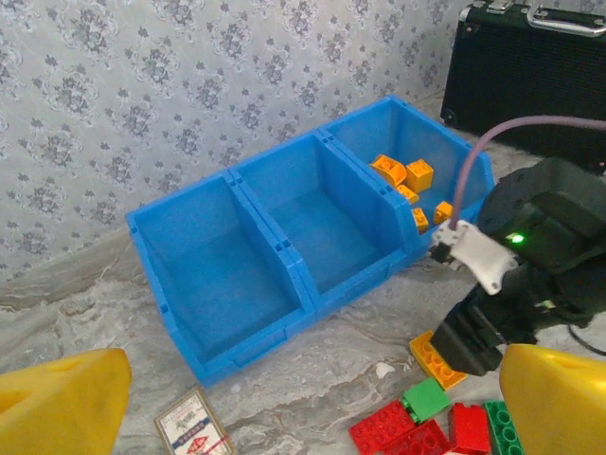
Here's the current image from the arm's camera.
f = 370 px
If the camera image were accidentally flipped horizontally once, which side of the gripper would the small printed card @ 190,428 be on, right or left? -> Right
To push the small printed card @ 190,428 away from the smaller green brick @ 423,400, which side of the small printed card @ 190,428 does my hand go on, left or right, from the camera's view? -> Right
